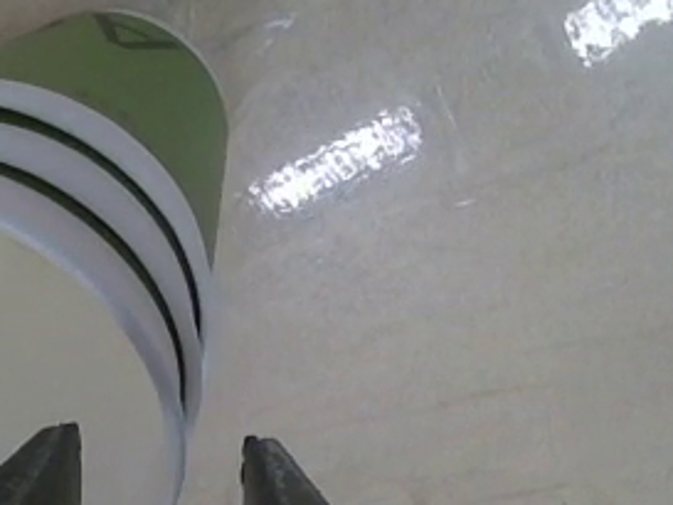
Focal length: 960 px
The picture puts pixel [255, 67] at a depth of 269 mm.
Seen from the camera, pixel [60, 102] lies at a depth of 159 mm.
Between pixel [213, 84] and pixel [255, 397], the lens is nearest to pixel [213, 84].
